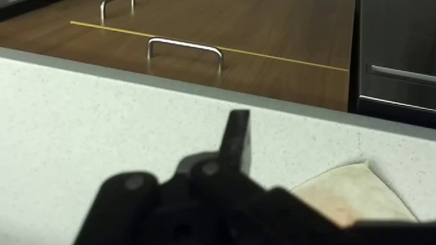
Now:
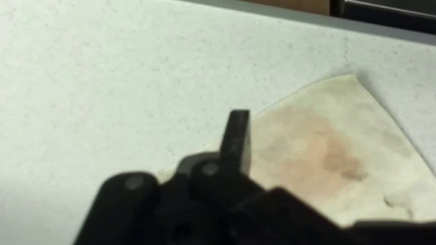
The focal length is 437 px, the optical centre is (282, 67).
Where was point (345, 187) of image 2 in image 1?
out of view
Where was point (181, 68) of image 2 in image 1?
hidden
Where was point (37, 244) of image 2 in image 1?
out of view
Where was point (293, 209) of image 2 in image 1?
on the gripper
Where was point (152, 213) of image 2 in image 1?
on the gripper
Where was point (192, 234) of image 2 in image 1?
on the gripper
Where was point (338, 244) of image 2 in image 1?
on the gripper
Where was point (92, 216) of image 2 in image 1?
on the gripper
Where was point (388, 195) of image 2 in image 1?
out of view
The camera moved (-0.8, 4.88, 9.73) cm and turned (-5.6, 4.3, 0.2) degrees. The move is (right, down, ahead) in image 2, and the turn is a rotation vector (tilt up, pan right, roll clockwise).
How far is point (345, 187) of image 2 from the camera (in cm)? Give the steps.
Match in image 1: out of view, so can't triangulate
Estimated depth ≈ 44.8 cm
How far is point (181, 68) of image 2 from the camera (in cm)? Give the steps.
Match in image 1: hidden, so can't triangulate
Estimated depth ≈ 40.6 cm
